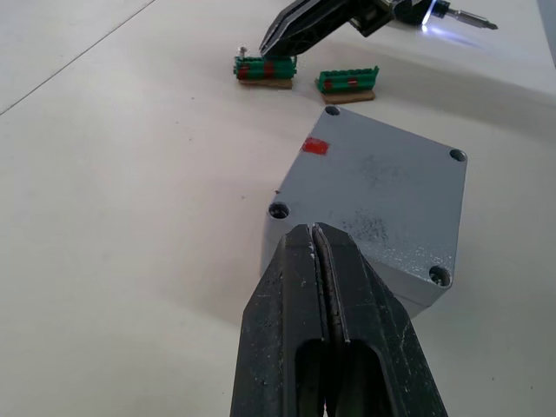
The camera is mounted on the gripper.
Estimate the real-world distance between the spot at pixel 95,59 and the spot at pixel 427,14.
approx. 29.6 centimetres
Estimate depth: the spot at pixel 310,212.
approx. 12.6 centimetres
What's the range from the camera to the spot at pixel 427,14?
approx. 32.2 centimetres
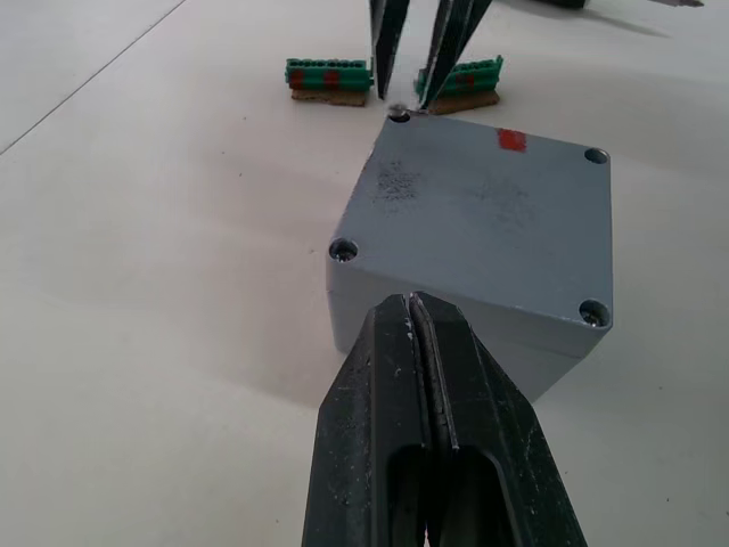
Estimate the real-world distance between the spot at pixel 214,261 and the spot at pixel 63,304.
approx. 5.5 centimetres
Estimate depth: the spot at pixel 267,380.
approx. 14.5 centimetres
What's the range from the camera to the spot at pixel 385,153?
approx. 13.6 centimetres
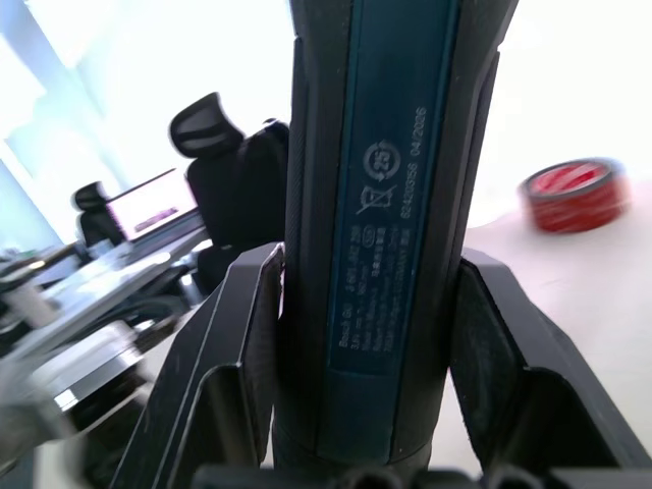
Estimate the real-world distance between the spot at pixel 200,354 and the spot at pixel 463,308.
approx. 4.6 centimetres
Estimate depth: the spot at pixel 459,348.
approx. 7.4 centimetres
What's the range from the camera to the spot at pixel 279,258?
approx. 8.3 centimetres
